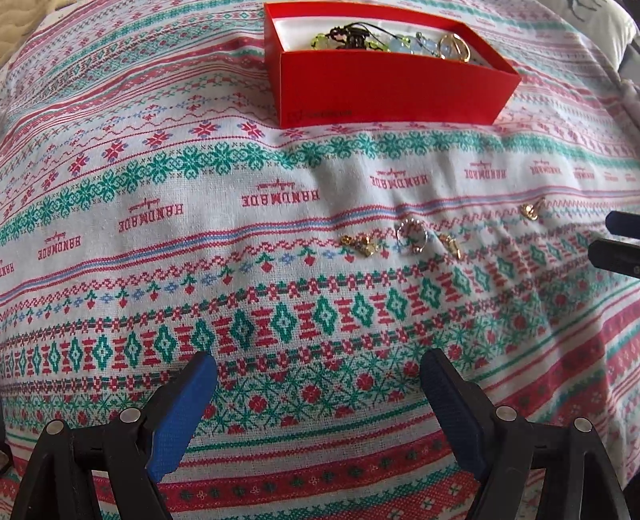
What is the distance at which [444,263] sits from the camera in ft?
0.463

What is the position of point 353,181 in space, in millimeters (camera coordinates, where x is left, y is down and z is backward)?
(-18, -48, -154)

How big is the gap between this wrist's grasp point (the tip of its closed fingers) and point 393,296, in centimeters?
4.1

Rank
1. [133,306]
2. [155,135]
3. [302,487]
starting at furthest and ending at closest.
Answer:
[155,135]
[133,306]
[302,487]

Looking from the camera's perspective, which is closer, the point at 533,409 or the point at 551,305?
the point at 533,409

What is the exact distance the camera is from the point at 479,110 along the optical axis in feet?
0.590

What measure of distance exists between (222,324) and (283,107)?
0.127m

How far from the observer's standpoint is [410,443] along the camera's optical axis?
102 millimetres

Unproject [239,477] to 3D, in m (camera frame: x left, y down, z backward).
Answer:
(0.033, 0.084, -0.093)

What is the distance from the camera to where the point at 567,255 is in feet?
0.476

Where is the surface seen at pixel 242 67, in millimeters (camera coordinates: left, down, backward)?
(63, -163, -191)

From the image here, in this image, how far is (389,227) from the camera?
0.487 feet

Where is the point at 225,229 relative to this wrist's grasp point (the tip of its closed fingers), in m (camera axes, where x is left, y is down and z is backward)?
(0.047, -0.054, -0.008)

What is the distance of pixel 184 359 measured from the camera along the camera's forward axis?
4.41 inches

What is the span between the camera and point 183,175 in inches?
5.43

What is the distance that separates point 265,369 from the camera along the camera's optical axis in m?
0.111

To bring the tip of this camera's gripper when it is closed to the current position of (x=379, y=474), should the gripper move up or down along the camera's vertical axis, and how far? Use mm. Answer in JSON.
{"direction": "down", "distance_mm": 49}

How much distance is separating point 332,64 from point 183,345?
16.0 cm

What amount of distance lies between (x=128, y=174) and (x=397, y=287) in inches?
6.12

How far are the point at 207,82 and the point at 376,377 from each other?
0.211 meters

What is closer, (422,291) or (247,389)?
(247,389)

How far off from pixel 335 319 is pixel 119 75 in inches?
11.45

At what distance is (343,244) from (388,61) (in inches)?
4.36

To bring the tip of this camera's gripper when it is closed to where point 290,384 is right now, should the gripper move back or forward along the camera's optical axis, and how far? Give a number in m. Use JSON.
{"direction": "back", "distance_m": 0.021}

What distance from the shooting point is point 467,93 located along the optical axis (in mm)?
162

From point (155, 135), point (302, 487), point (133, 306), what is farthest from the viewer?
point (155, 135)

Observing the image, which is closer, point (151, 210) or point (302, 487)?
point (302, 487)
